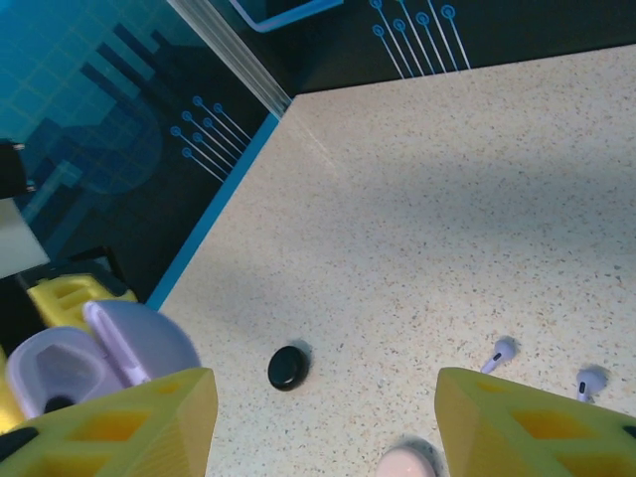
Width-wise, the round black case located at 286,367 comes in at 5 cm.
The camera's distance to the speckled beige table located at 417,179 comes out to 48 cm.
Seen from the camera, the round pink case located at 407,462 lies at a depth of 31 cm.
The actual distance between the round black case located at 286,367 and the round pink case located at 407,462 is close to 16 cm.
